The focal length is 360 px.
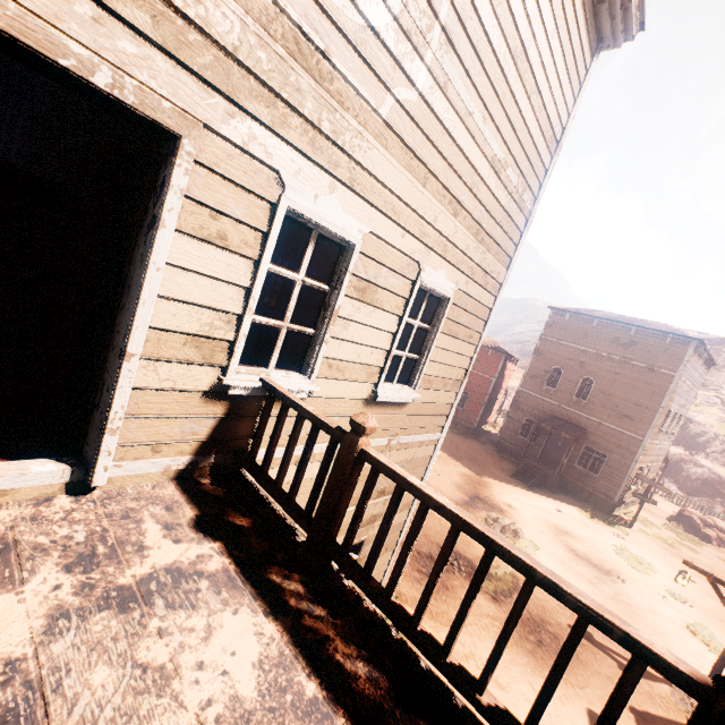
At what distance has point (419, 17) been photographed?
9.81 feet

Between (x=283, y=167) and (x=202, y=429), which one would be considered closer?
(x=283, y=167)

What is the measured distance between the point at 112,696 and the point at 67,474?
138 centimetres

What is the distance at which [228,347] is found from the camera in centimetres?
282

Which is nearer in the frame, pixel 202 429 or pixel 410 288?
pixel 202 429

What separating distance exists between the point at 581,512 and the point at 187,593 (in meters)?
23.9

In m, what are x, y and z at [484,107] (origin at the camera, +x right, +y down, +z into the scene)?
(1.36, -2.86, 4.05)

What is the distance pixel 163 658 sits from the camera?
63.9 inches

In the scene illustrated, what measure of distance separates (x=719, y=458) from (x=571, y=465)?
2417 cm

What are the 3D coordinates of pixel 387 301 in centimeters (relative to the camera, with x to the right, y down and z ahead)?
(28, -67, 402)

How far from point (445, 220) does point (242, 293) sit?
105 inches

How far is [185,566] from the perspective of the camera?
2.12 metres

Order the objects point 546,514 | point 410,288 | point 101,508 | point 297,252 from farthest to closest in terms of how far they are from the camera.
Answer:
point 546,514, point 297,252, point 410,288, point 101,508

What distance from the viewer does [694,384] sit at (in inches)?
931

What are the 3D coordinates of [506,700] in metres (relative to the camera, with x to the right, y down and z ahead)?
(3.04, 7.11, 7.62)

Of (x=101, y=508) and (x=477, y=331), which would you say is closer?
(x=101, y=508)

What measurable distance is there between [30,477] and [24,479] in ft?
0.09

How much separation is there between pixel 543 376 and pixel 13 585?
27.6 metres

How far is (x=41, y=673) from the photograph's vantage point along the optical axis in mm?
1424

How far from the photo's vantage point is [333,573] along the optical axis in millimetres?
2488

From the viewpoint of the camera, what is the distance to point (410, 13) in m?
2.91

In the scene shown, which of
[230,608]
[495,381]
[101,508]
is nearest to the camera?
[230,608]

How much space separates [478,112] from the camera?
13.0 ft
